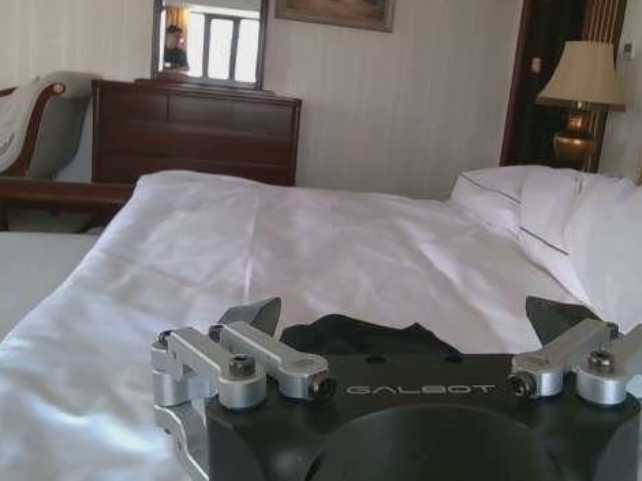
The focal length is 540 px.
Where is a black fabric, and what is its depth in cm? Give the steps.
Position in the image: (332, 335)
Opposite edges: (283, 334), (432, 334)
Apparent span = 432 - 283 = 149 px
Physical span ≈ 18.8 cm
Depth = focal length · physical span / apparent span = 540 · 18.8 / 149 = 68.1 cm
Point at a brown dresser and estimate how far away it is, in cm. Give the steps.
Position in the image: (156, 126)
Opposite edges: (95, 131), (299, 134)
Apparent span = √((299 - 95)² + (134 - 131)²) = 204 px
Physical span ≈ 113.1 cm
Depth = focal length · physical span / apparent span = 540 · 113.1 / 204 = 299.4 cm
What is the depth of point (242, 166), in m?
3.191
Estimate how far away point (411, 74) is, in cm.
380.7
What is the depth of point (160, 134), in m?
3.054
